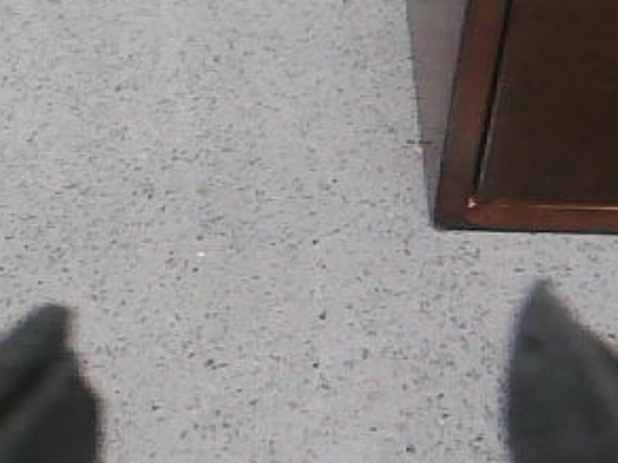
Looking at this photo, what's the depth of the spot at pixel column 335, row 121?
1) 0.41 meters
2) 0.23 meters
Answer: 1) 0.41 meters
Given 0.47 meters, is the spot at pixel column 166, row 447 nearer the camera than that?
1) Yes
2) No
Answer: 1) Yes
Which one is closer up, the spot at pixel column 70, row 56 or the spot at pixel column 276, row 406?
1) the spot at pixel column 276, row 406
2) the spot at pixel column 70, row 56
Answer: 1) the spot at pixel column 276, row 406
What is the depth value of the spot at pixel column 240, row 146?
1) 0.40 meters
2) 0.22 meters
Answer: 1) 0.40 meters
I need the actual distance from the spot at pixel column 367, row 138 to the spot at pixel column 70, row 56, not the on-screen one.
1) 0.06 meters
2) 0.13 meters
Answer: 2) 0.13 meters
